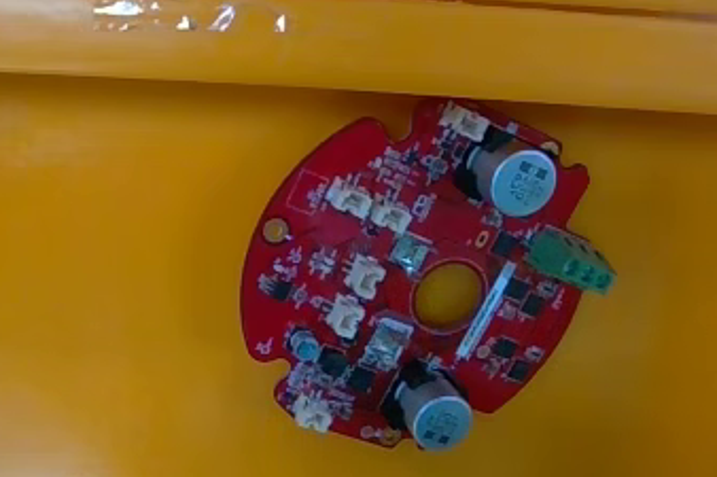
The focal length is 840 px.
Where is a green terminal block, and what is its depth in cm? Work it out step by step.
Pixel: (556, 253)
Opposite edges: (531, 241), (612, 281)
Apparent size = sqrt((612 - 531)^2 + (281 - 241)^2) = 90 px
Real size ≈ 2.1 cm
Depth = focal length * real size / apparent size = 840 * 2.1 / 90 = 19.6 cm
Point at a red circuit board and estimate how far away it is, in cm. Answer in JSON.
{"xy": [302, 257], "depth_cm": 19.9}
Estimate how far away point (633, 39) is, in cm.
13.6
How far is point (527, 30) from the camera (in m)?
0.135
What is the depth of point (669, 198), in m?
0.212
